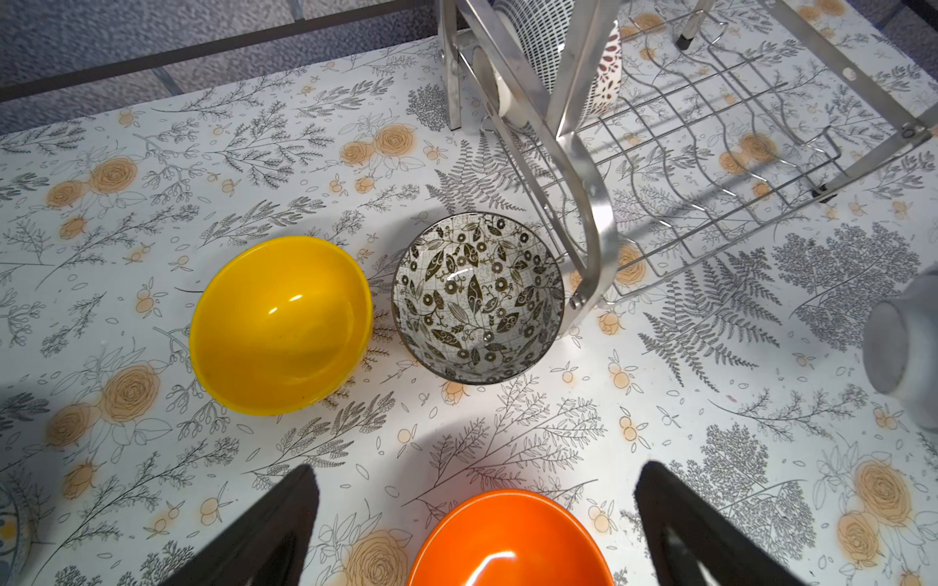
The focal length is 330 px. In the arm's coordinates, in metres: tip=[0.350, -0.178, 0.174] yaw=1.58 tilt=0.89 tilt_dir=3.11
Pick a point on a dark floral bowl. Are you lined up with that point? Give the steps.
Dark floral bowl: pixel (479, 296)
Going straight down, the gripper lands at: (464, 460)
Offset right in the picture ≈ 0.011 m
Offset up in the picture ≈ 0.116 m
Picture right, in the arm's axes = (cos(yaw), sin(yaw)) = (cos(1.58), sin(1.58)) = (-0.009, 1.000)
Picture up, in the arm's axes = (-sin(yaw), cos(yaw)) = (-1.000, -0.009)
Move = offset right × picture right + offset up × picture up = 0.011 × (-0.009, 1.000) + 0.116 × (-1.000, -0.009) = (-0.116, 0.010) m
Target = tip + move = (0.350, -0.178) + (-0.116, 0.010) = (0.234, -0.168) m
Distance to move = √((-0.116)² + 0.010²) = 0.116 m
Lined up (within 0.02 m)? 0.116 ≥ 0.02, so no
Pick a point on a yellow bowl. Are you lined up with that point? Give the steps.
Yellow bowl: pixel (281, 324)
Going straight down, the gripper lands at: (464, 460)
Offset right in the picture ≈ -0.141 m
Offset up in the picture ≈ 0.088 m
Picture right, in the arm's axes = (cos(yaw), sin(yaw)) = (cos(1.58), sin(1.58)) = (-0.009, 1.000)
Picture up, in the arm's axes = (-sin(yaw), cos(yaw)) = (-1.000, -0.009)
Move = offset right × picture right + offset up × picture up = -0.141 × (-0.009, 1.000) + 0.088 × (-1.000, -0.009) = (-0.087, -0.142) m
Target = tip + move = (0.350, -0.178) + (-0.087, -0.142) = (0.263, -0.320) m
Distance to move = √((-0.087)² + (-0.142)²) = 0.167 m
Lined up (within 0.02 m)? 0.167 ≥ 0.02, so no
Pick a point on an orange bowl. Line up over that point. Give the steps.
Orange bowl: pixel (507, 542)
Going straight down, the gripper lands at: (464, 460)
Offset right in the picture ≈ 0.027 m
Offset up in the picture ≈ -0.045 m
Picture right, in the arm's axes = (cos(yaw), sin(yaw)) = (cos(1.58), sin(1.58)) = (-0.009, 1.000)
Picture up, in the arm's axes = (-sin(yaw), cos(yaw)) = (-1.000, -0.009)
Move = offset right × picture right + offset up × picture up = 0.027 × (-0.009, 1.000) + (-0.045) × (-1.000, -0.009) = (0.045, 0.027) m
Target = tip + move = (0.350, -0.178) + (0.045, 0.027) = (0.395, -0.151) m
Distance to move = √(0.045² + 0.027²) = 0.052 m
Lined up to begin with (within 0.02 m)? 0.052 ≥ 0.02, so no
